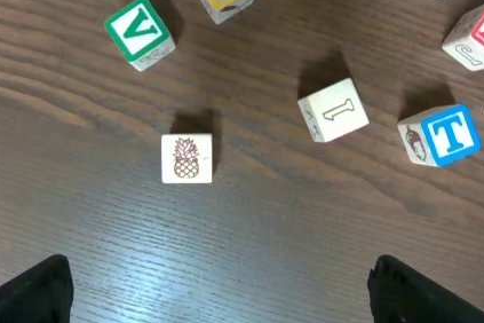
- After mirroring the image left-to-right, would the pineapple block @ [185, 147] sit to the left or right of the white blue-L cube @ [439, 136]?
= right
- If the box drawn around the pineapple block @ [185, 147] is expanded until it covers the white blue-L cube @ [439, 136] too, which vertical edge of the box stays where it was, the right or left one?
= left
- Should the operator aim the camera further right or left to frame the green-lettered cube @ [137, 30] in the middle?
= left
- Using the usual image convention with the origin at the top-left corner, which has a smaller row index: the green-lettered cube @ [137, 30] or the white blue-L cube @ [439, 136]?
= the green-lettered cube
